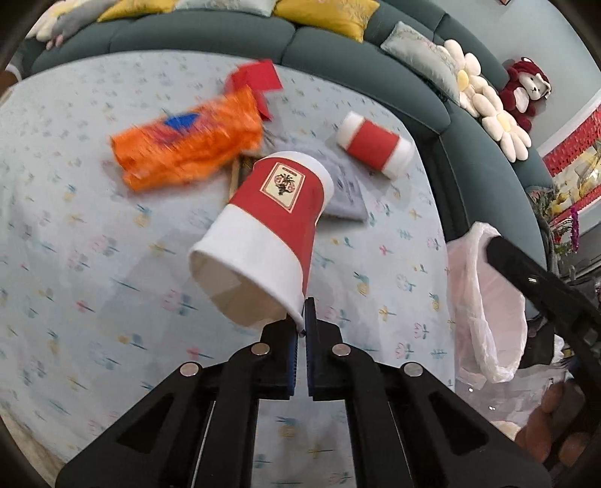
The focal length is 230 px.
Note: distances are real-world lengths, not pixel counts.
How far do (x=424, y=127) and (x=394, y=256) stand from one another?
0.797 m

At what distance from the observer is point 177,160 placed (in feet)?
0.541

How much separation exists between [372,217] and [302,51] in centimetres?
67.3

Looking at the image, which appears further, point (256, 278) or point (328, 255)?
point (328, 255)

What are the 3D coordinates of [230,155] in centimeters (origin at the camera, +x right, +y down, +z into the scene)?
(-6.2, -7.6, 18.3)

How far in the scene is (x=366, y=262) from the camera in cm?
20.3

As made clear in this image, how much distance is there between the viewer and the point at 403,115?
27.72 inches

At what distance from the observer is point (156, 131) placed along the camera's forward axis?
0.554 ft

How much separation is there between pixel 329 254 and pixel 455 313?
0.561ft

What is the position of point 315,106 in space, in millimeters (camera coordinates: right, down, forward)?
(20, -192, 283)

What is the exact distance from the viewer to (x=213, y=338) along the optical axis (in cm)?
13.9

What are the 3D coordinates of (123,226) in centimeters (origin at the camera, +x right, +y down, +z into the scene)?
(-14.1, -1.3, 14.3)

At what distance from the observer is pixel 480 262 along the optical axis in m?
0.342

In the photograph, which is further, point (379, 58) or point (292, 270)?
point (379, 58)

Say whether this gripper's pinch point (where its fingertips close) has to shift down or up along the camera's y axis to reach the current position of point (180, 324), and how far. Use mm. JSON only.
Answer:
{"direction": "down", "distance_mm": 21}

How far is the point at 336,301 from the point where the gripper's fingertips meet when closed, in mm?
58

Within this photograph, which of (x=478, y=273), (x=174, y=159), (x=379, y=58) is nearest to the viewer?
(x=174, y=159)

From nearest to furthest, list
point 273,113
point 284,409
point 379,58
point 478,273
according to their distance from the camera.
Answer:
point 284,409 < point 273,113 < point 478,273 < point 379,58

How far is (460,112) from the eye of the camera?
76.5 cm

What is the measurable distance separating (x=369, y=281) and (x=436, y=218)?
15.2 cm

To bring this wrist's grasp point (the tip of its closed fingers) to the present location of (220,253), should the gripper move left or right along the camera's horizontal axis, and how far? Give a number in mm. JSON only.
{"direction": "left", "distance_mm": 30}

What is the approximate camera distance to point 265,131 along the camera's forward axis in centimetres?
22.9

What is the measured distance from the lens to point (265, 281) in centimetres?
8.6

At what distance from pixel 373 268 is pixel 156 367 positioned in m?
0.194

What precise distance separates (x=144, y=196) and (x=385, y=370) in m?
0.203

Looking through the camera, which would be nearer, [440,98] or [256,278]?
[256,278]

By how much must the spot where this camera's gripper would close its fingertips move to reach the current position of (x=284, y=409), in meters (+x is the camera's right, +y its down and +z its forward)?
(-0.011, 0.083, 0.002)
